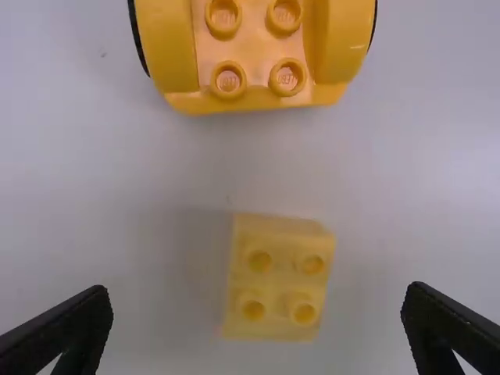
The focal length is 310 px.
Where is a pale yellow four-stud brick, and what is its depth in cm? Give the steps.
Position in the image: (277, 279)
Edge pixels: (272, 340), (285, 217)
Size in the image = √((285 - 272)² + (340 - 217)²) = 124 px
Actual size ≈ 4.1 cm
Distance from the camera = focal length · actual size / size in the image = 310 · 4.1 / 124 = 10.2 cm
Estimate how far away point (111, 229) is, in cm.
10.8
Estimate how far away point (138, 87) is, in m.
0.10
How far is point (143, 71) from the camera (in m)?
0.10
